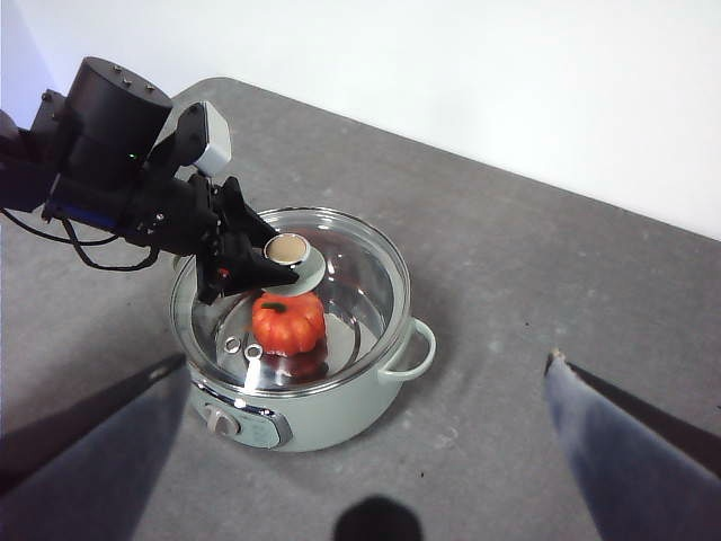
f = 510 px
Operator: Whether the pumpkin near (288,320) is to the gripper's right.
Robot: no
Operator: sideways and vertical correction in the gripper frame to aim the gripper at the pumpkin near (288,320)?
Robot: 83 millimetres to the left, 169 millimetres down
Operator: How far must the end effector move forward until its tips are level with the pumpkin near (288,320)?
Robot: approximately 357 millimetres
